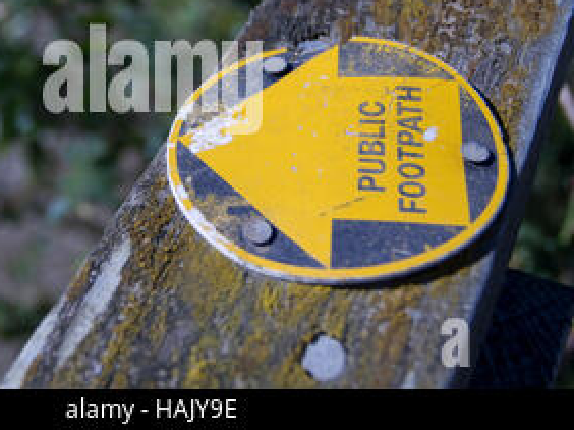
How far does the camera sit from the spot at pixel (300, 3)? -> Roughly 10.7 inches.
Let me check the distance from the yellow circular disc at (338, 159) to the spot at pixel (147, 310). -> approx 2.1 inches
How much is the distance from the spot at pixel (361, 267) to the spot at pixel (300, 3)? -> That's roughly 3.0 inches.
